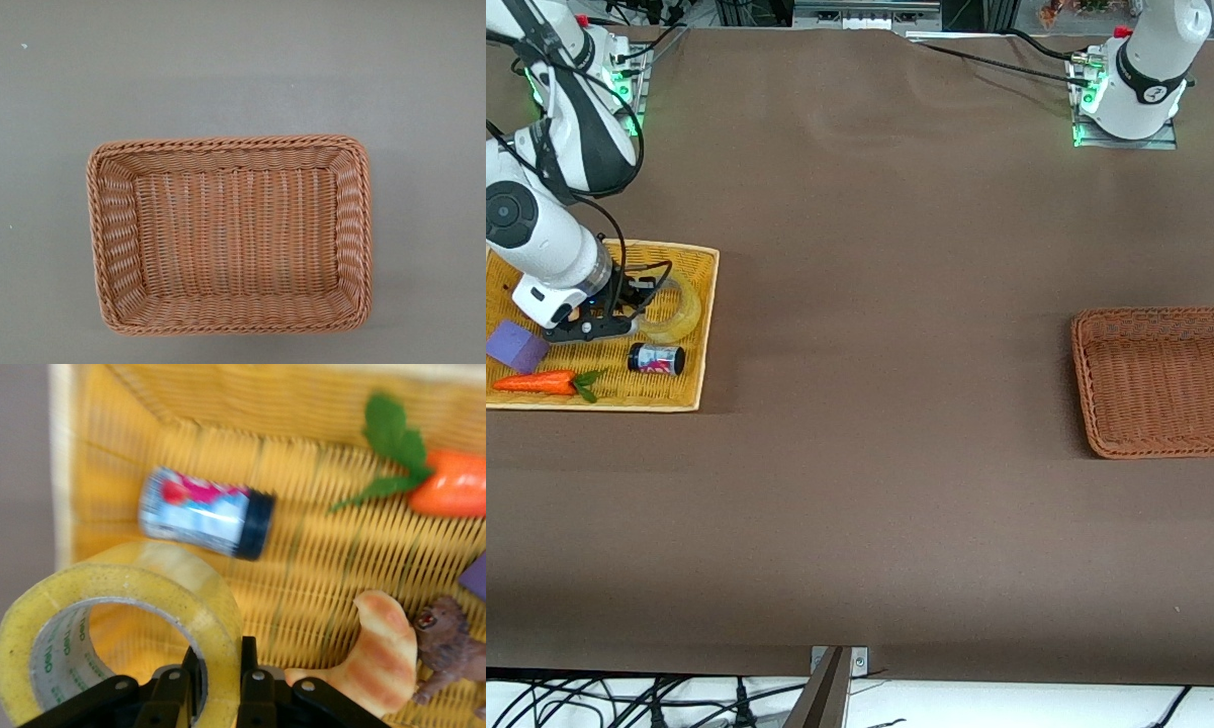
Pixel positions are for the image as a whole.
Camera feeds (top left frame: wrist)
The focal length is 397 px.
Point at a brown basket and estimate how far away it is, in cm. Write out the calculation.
Pixel: (106, 242)
Opposite edges: (92, 239), (371, 232)
Apparent size = √((371 − 92)² + (239 − 232)²) = 279 px
Physical size ≈ 34.3 cm
Distance from the camera = focal length × physical size ÷ apparent size = 397 × 34.3 ÷ 279 = 48.8 cm
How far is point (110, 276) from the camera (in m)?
0.50
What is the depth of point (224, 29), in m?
0.52
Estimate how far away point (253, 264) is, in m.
0.56
